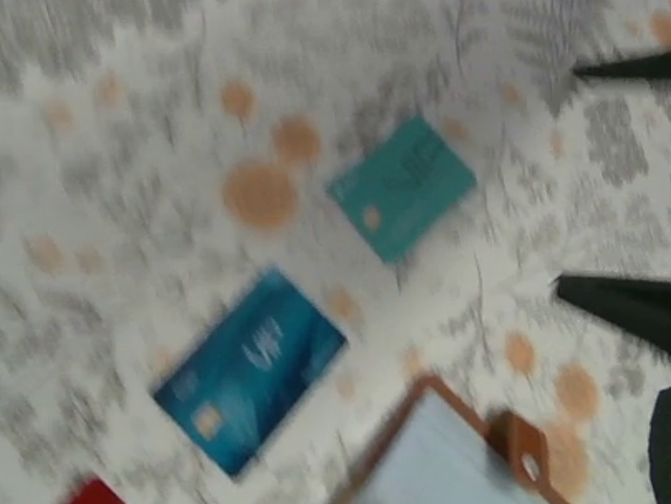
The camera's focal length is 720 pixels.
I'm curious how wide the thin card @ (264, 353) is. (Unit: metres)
0.051 metres
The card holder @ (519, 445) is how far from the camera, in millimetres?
339 millimetres
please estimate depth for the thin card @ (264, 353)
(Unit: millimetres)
330 millimetres
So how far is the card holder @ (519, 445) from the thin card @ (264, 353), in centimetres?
12.9 centimetres
